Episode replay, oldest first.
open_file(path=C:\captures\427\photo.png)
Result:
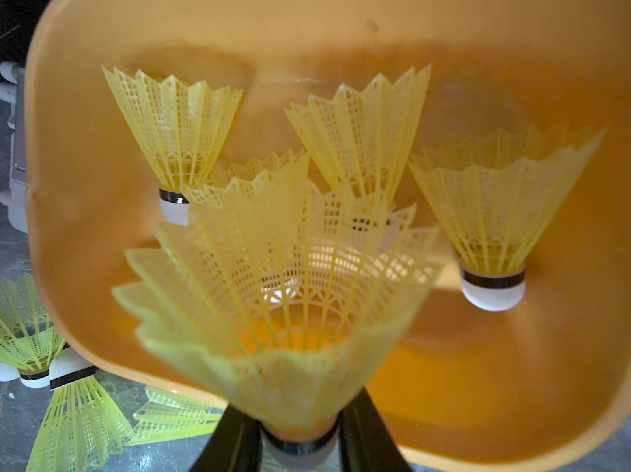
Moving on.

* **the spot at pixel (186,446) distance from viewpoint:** 20.3 centimeters
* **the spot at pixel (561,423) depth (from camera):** 10.0 centimeters
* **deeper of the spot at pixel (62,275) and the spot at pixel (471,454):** the spot at pixel (62,275)
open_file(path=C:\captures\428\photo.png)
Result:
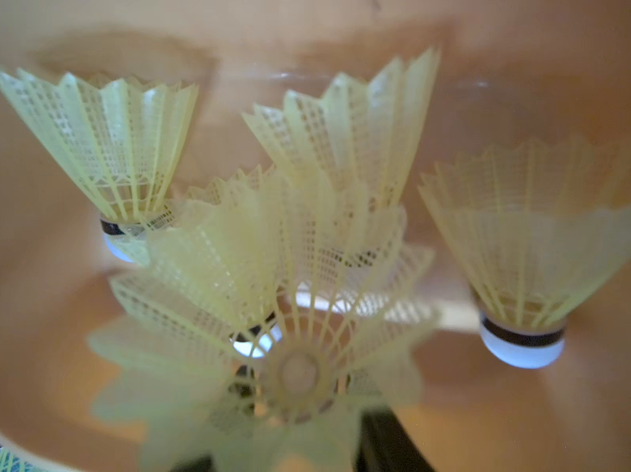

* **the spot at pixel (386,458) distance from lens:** 6.1 centimeters
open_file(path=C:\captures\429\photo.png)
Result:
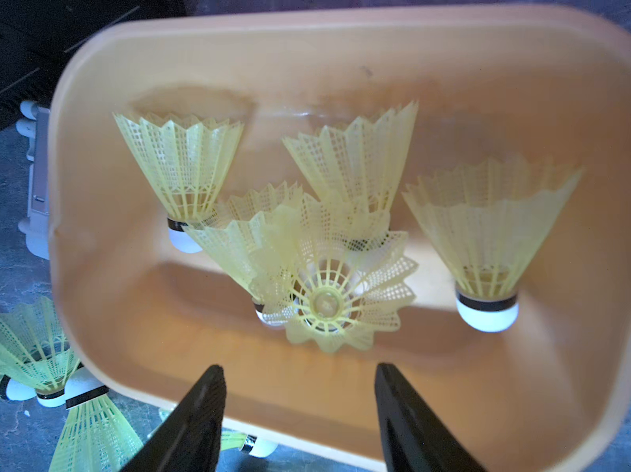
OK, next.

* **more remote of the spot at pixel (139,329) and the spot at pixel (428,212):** the spot at pixel (139,329)
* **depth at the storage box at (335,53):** 11.0 centimeters
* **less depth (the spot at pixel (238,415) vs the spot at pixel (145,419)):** the spot at pixel (238,415)
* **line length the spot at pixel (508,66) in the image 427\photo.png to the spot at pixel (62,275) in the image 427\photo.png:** 23.0 centimeters
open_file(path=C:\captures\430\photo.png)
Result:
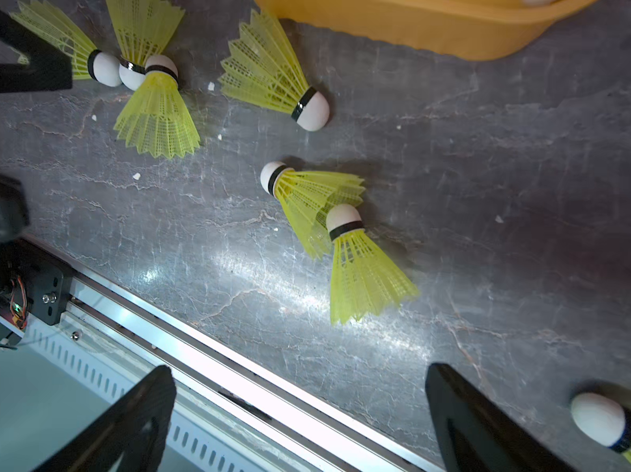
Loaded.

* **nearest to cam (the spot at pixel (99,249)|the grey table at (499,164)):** the grey table at (499,164)
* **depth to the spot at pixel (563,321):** 19.8 centimeters
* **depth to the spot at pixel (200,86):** 23.8 centimeters
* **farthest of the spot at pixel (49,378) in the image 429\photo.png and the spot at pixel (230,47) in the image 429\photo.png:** the spot at pixel (49,378) in the image 429\photo.png
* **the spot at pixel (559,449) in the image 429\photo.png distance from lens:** 10.4 centimeters
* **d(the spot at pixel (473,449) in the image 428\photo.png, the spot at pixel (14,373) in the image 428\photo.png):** 19.2 centimeters
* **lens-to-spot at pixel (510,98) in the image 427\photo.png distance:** 13.3 centimeters
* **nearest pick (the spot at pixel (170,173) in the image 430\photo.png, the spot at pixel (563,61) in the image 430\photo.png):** the spot at pixel (563,61) in the image 430\photo.png
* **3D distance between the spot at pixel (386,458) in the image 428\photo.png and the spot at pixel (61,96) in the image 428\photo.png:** 14.4 centimeters
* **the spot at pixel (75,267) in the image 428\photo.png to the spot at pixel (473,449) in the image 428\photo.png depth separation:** 2.2 centimeters
